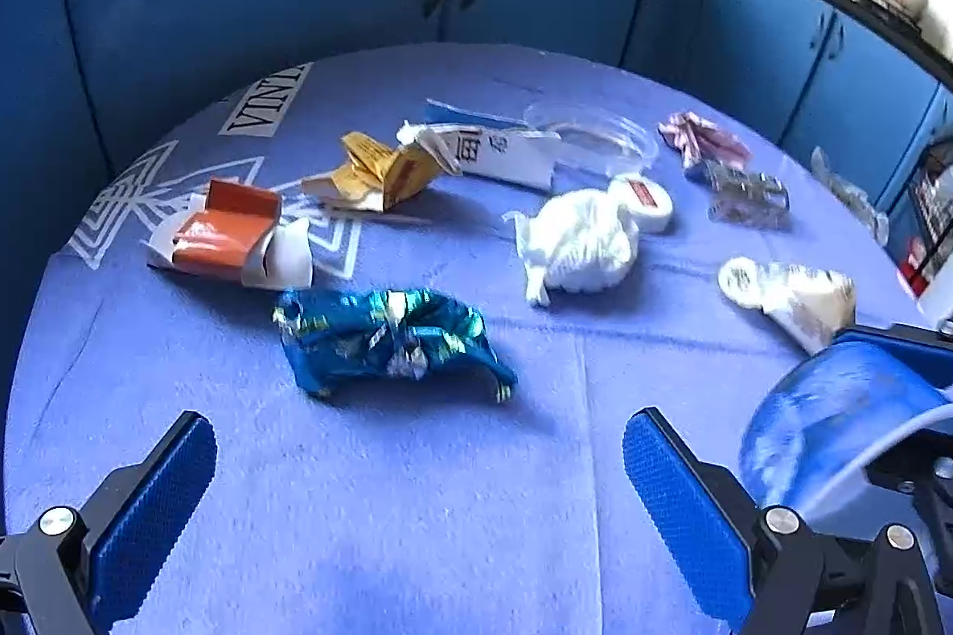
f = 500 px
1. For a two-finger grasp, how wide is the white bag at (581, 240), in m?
0.047 m.
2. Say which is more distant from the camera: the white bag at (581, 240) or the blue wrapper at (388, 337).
The white bag.
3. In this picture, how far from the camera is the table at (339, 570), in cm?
13.2 cm.
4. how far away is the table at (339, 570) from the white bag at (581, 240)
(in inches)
6.1 in.
